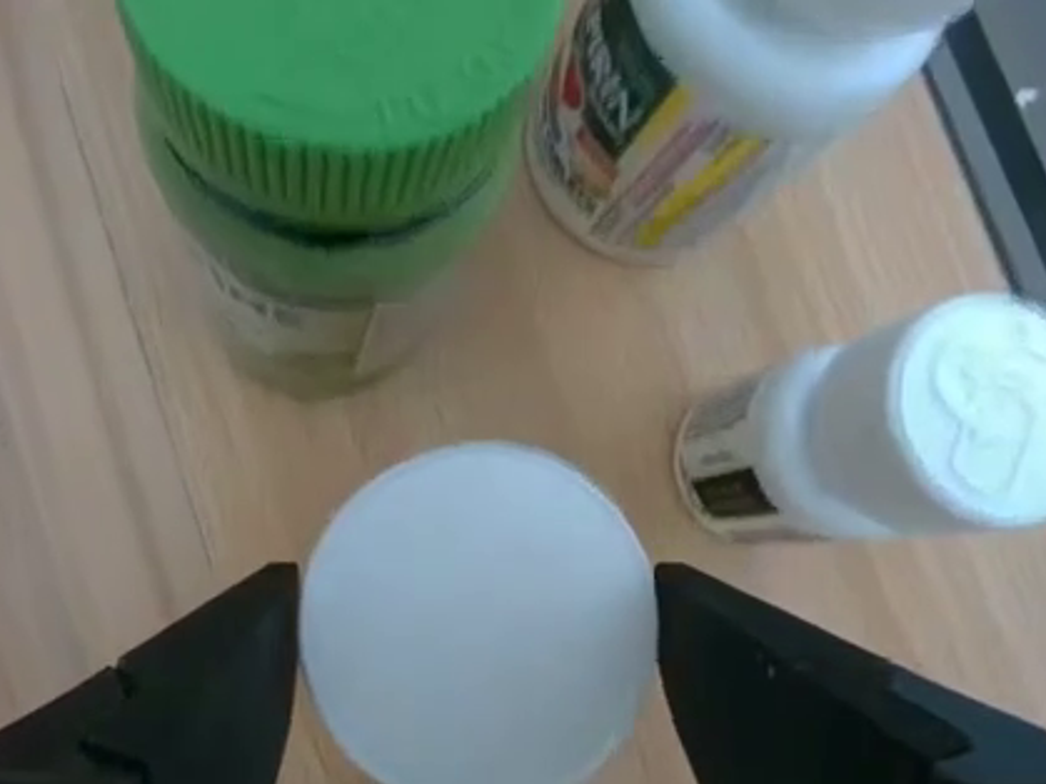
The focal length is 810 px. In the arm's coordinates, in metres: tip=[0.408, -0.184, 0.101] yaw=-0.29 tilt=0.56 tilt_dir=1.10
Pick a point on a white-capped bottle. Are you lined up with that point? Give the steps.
White-capped bottle: pixel (478, 625)
Spot straight below the gripper: (487, 592)
Error right in the image ≈ -0.003 m
Error up in the image ≈ -0.004 m
Image right, in the arm's axes = (cos(yaw), sin(yaw)) = (cos(-0.29), sin(-0.29)) = (0.958, -0.286)
Image up, in the arm's axes = (-sin(yaw), cos(yaw)) = (0.286, 0.958)
Move = error right × image right + error up × image up = -0.003 × (0.958, -0.286) + (-0.004) × (0.286, 0.958) = (-0.004, -0.003) m
New position = tip + move = (0.408, -0.184) + (-0.004, -0.003) = (0.404, -0.187) m
Length of the move = √((-0.004)² + (-0.003)²) = 0.005 m
Lined up (within 0.02 m)? 0.005 < 0.02, so yes
